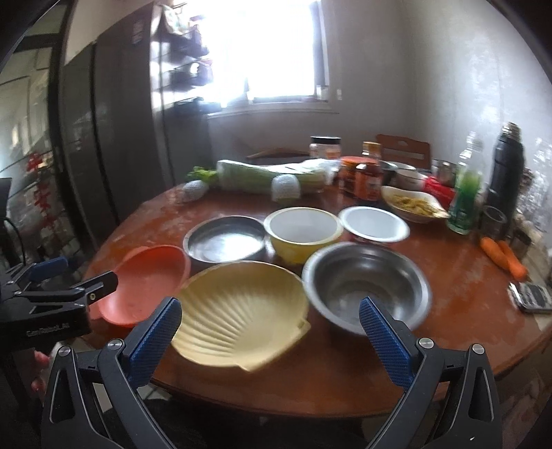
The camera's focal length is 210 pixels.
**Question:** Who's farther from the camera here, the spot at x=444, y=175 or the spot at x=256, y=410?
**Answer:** The spot at x=444, y=175.

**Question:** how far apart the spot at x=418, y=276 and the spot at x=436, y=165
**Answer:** ~41.4cm.

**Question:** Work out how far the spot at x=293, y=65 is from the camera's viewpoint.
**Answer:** ~117.8cm.

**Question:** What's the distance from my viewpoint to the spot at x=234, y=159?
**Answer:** ~148.1cm.

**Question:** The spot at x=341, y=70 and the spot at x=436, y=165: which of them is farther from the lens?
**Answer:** The spot at x=341, y=70.

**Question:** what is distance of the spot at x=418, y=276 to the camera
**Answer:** ~20.6cm.

